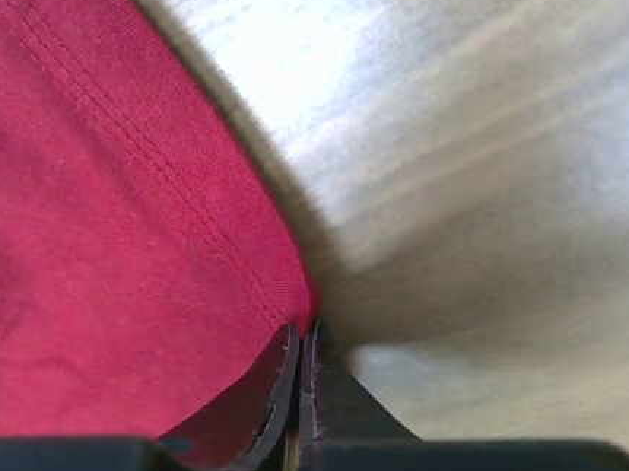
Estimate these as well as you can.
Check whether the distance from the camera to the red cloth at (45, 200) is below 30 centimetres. Yes
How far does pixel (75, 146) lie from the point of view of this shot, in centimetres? 14.2 centimetres
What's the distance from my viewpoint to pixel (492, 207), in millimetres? 123 millimetres
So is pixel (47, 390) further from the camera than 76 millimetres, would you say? Yes
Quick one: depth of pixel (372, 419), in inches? 3.3 inches
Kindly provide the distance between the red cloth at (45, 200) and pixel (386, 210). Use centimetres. 8.9 centimetres
